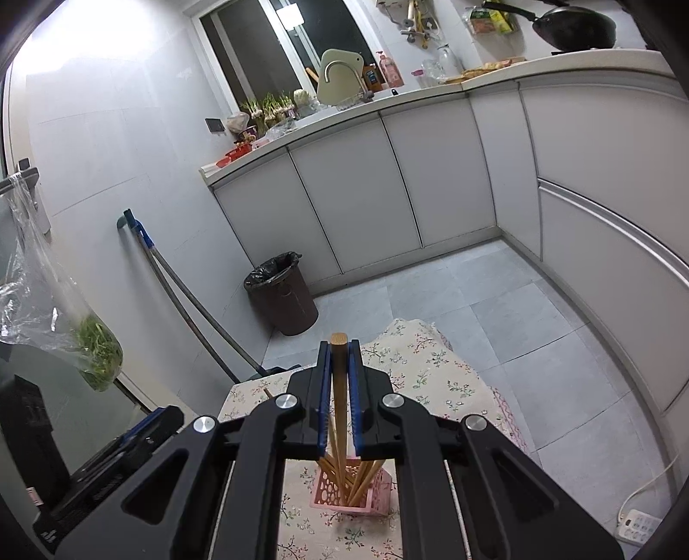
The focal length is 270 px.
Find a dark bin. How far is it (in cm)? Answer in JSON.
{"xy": [276, 286], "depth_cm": 102.8}
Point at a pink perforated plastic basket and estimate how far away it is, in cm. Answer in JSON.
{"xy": [374, 502], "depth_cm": 23.2}
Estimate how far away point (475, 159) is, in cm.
95.2
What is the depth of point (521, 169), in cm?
70.4
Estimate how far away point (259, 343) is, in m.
1.120
